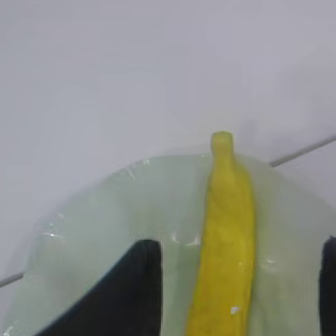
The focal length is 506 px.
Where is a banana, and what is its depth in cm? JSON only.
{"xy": [226, 272], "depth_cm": 32.0}
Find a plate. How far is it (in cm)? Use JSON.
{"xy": [98, 263], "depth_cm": 35.0}
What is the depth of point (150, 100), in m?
0.46
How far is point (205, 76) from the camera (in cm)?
47.4
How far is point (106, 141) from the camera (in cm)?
43.4
